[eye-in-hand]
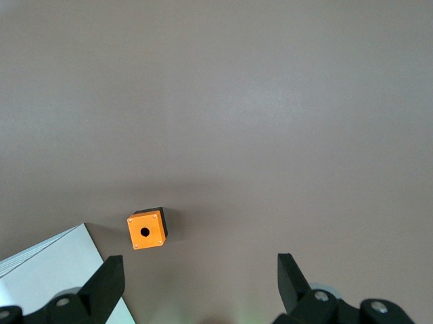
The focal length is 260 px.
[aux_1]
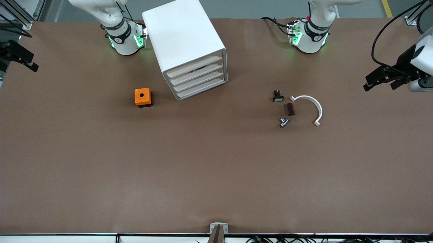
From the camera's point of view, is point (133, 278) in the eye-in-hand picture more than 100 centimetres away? No.
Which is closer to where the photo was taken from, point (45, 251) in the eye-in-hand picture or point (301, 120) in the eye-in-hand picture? Point (45, 251) in the eye-in-hand picture.
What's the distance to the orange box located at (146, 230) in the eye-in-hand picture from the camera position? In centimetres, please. Approximately 61.7 centimetres.
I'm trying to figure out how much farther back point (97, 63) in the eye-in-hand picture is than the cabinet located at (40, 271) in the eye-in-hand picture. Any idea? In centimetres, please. Approximately 15.0 centimetres.
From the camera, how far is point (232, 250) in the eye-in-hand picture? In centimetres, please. Approximately 67.6 centimetres.
